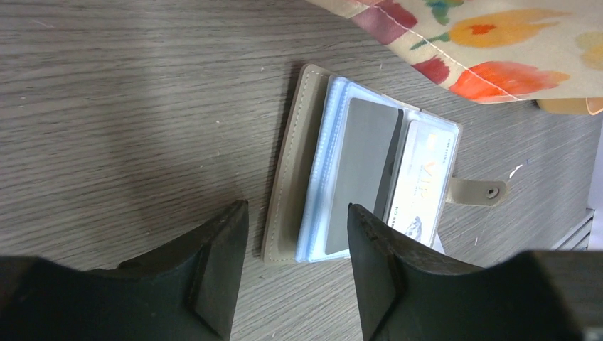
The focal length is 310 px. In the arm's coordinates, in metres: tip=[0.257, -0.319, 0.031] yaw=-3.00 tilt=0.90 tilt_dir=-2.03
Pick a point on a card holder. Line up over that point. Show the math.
Card holder: pixel (287, 177)
Going straight down, the gripper lands at: (279, 202)
Error right in the image ≈ 0.006 m
Error up in the image ≈ 0.012 m
Image right, in the arm's axes = (cos(yaw), sin(yaw)) = (cos(-3.00), sin(-3.00)) = (-0.990, -0.141)
Image up, in the arm's axes = (-sin(yaw), cos(yaw)) = (0.141, -0.990)
Move = error right × image right + error up × image up = 0.006 × (-0.990, -0.141) + 0.012 × (0.141, -0.990) = (-0.004, -0.013) m
Goal = tip + move = (0.257, -0.319) + (-0.004, -0.013) = (0.253, -0.332) m
Distance to move = √((-0.004)² + (-0.013)²) = 0.014 m
Lined up before the move (within 0.02 m)? 0.014 < 0.02, so yes
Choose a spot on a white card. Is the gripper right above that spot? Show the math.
White card: pixel (419, 192)
Going straight down, the gripper lands at: (279, 202)
Error right in the image ≈ 0.108 m
Error up in the image ≈ -0.007 m (measured in the arm's xy plane; from this camera angle, the point appears above the landing spot)
Image right, in the arm's axes = (cos(yaw), sin(yaw)) = (cos(-3.00), sin(-3.00)) = (-0.990, -0.141)
Image up, in the arm's axes = (-sin(yaw), cos(yaw)) = (0.141, -0.990)
Move = error right × image right + error up × image up = 0.108 × (-0.990, -0.141) + (-0.007) × (0.141, -0.990) = (-0.108, -0.008) m
Goal = tip + move = (0.257, -0.319) + (-0.108, -0.008) = (0.149, -0.327) m
Distance to move = √((-0.108)² + (-0.008)²) = 0.108 m
Lined up (within 0.02 m)? 0.108 ≥ 0.02, so no
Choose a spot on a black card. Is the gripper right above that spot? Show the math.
Black card: pixel (362, 170)
Going straight down, the gripper lands at: (279, 202)
Error right in the image ≈ 0.049 m
Error up in the image ≈ 0.014 m
Image right, in the arm's axes = (cos(yaw), sin(yaw)) = (cos(-3.00), sin(-3.00)) = (-0.990, -0.141)
Image up, in the arm's axes = (-sin(yaw), cos(yaw)) = (0.141, -0.990)
Move = error right × image right + error up × image up = 0.049 × (-0.990, -0.141) + 0.014 × (0.141, -0.990) = (-0.047, -0.021) m
Goal = tip + move = (0.257, -0.319) + (-0.047, -0.021) = (0.210, -0.340) m
Distance to move = √((-0.047)² + (-0.021)²) = 0.051 m
Lined up (within 0.02 m)? 0.051 ≥ 0.02, so no
